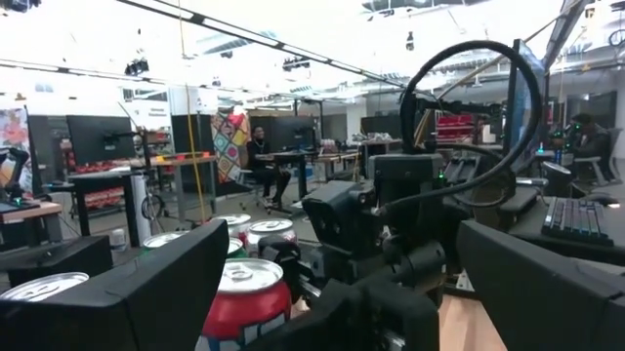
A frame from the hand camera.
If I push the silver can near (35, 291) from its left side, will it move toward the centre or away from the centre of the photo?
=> toward the centre
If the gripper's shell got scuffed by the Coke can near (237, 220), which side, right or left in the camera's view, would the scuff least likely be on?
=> right
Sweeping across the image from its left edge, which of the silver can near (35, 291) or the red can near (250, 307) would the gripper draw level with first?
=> the silver can
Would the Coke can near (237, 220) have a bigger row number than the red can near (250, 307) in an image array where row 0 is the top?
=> no
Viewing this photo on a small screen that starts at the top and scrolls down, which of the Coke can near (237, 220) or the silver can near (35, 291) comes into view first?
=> the Coke can
